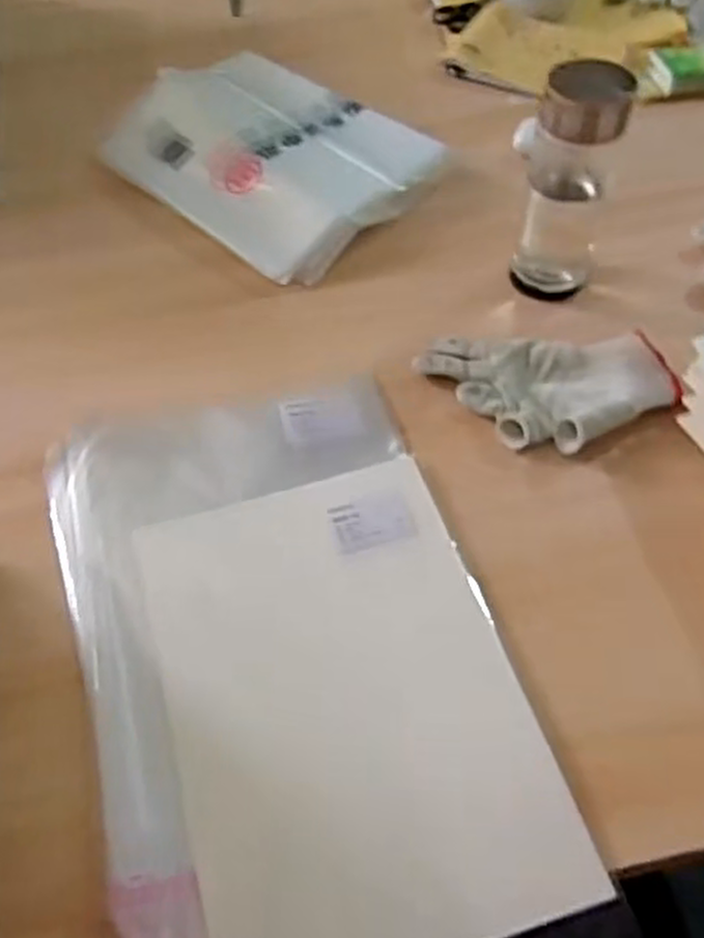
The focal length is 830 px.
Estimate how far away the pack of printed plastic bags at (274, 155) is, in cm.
82.6
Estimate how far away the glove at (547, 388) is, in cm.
62.5
